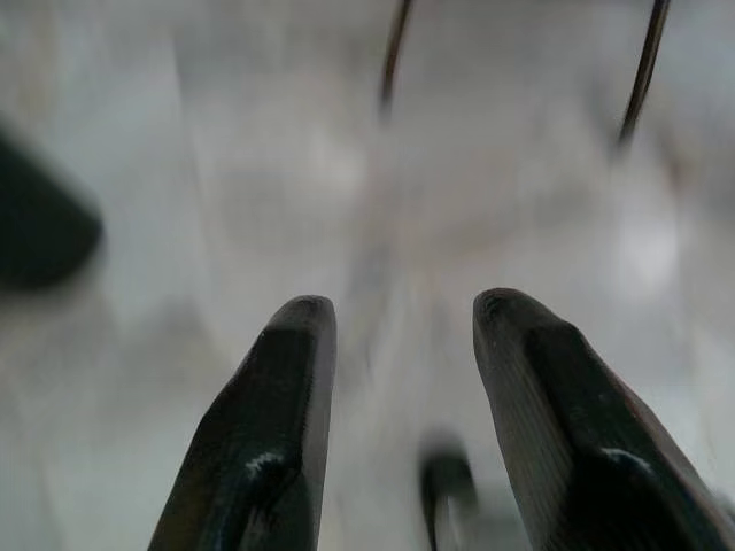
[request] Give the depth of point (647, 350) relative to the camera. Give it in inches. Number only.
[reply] 25.1
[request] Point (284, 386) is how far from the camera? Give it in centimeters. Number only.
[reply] 6.3
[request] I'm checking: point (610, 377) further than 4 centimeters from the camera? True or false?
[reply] True
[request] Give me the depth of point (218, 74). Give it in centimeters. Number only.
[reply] 93.0
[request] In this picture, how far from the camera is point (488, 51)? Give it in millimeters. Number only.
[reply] 882
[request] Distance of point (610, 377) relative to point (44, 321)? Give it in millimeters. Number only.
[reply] 989
